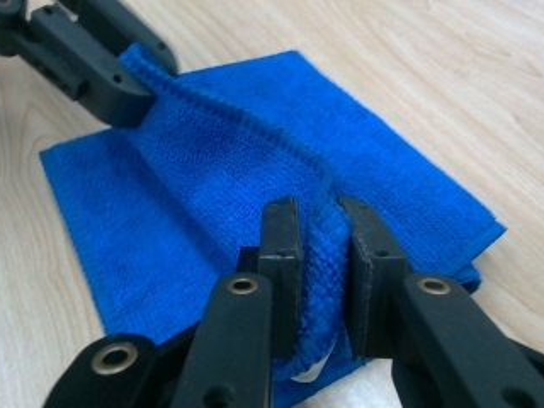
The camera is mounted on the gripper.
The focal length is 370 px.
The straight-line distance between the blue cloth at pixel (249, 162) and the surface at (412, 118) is 13.1 cm.
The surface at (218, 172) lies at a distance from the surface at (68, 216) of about 7.6 cm.
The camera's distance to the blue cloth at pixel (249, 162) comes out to 11.9 cm.
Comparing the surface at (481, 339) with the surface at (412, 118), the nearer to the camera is the surface at (481, 339).
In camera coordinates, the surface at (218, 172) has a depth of 12.5 cm.
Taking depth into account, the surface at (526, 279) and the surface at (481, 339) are 12.4 cm apart.
